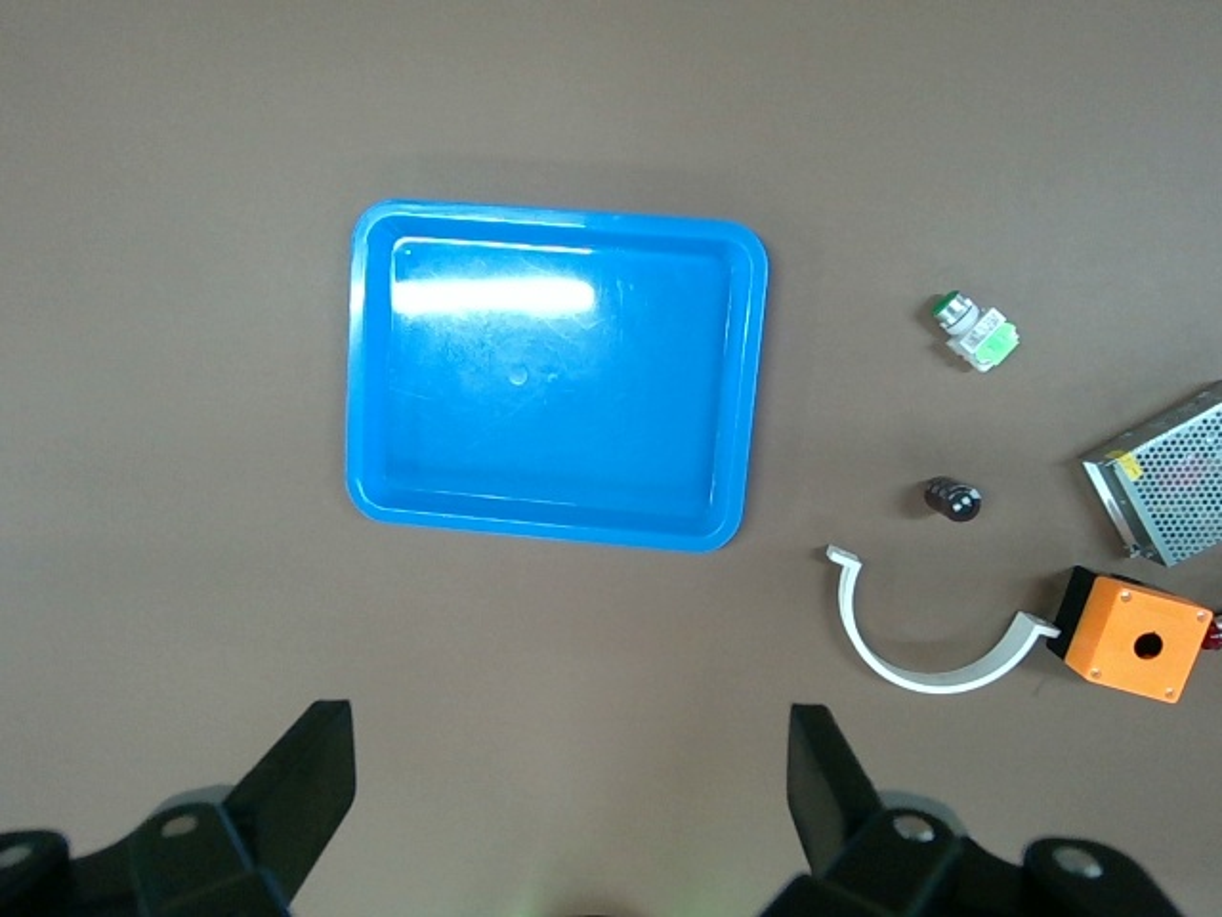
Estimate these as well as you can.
Operator: Does the blue tray fit in 10 centimeters of space side to side? True or false?
Robot: false
Operator: what depth is the blue tray at
[cm] Roughly is fine.
Robot: 62 centimeters
